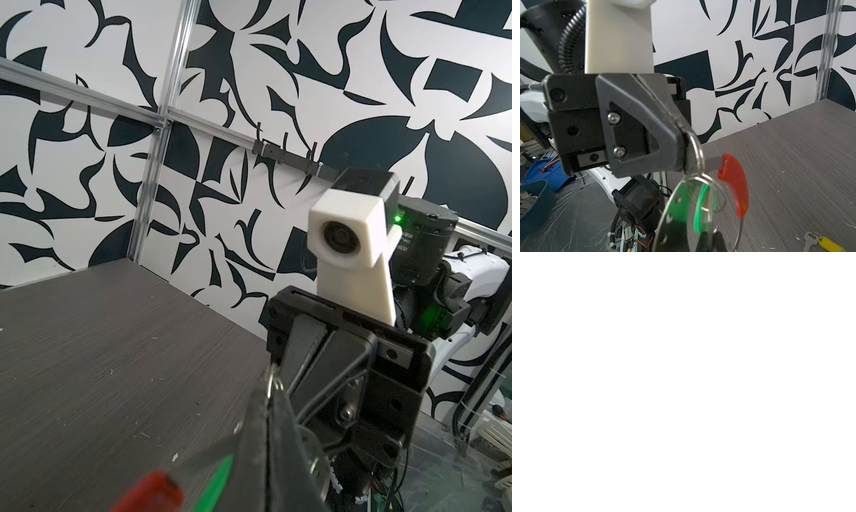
### In the wrist cam, what up/down offset separates the end effector's pointing axis from the yellow key @ (831, 247)?
25.0 cm down.

### In the left-right direction, how far is the yellow key @ (831, 247) from the fingers?
23.7 cm to the right.

### Along the approach direction, how far is the yellow key @ (831, 247) past the fingertips?
15.8 cm.

